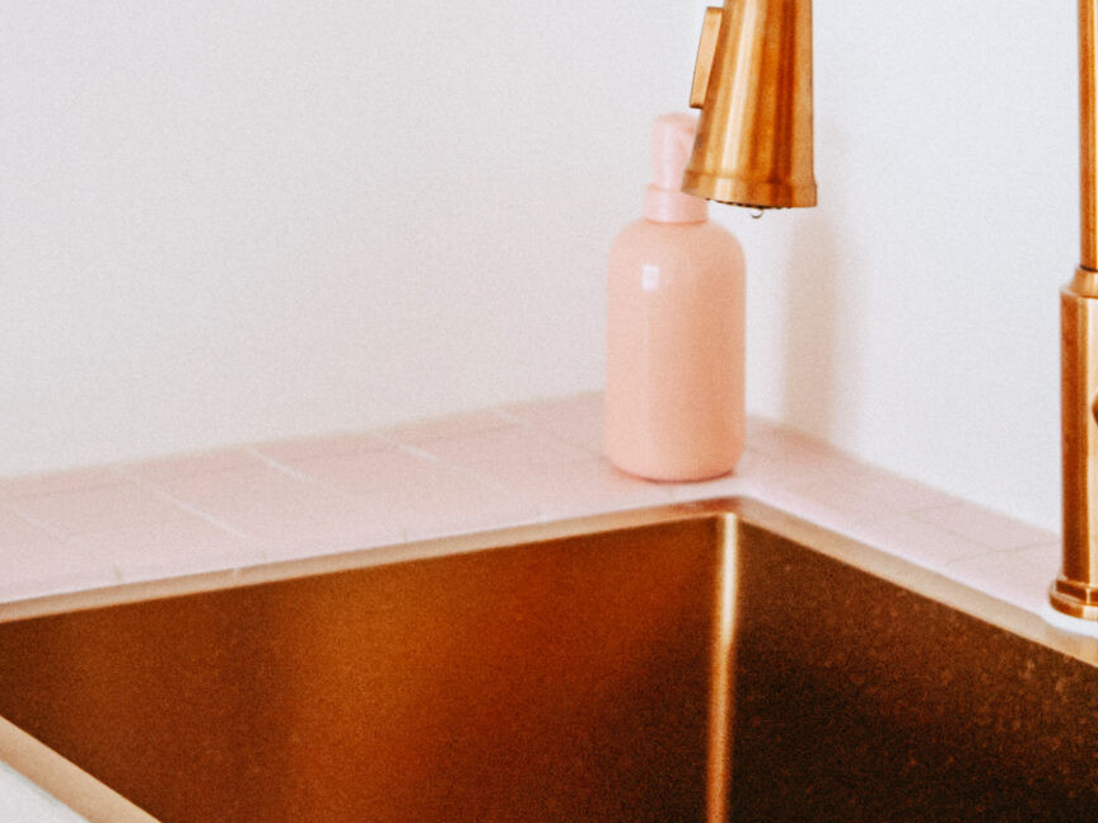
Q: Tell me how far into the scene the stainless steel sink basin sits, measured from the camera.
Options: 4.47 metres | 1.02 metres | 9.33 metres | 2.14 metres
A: 2.14 metres
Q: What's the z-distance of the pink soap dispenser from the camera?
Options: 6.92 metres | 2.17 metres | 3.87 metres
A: 2.17 metres
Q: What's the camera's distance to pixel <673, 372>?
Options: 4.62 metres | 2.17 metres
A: 2.17 metres
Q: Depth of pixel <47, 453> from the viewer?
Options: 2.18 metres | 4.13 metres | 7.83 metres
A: 2.18 metres
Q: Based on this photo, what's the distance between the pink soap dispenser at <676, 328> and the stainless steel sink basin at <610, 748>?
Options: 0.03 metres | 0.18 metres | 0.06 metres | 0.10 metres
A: 0.18 metres
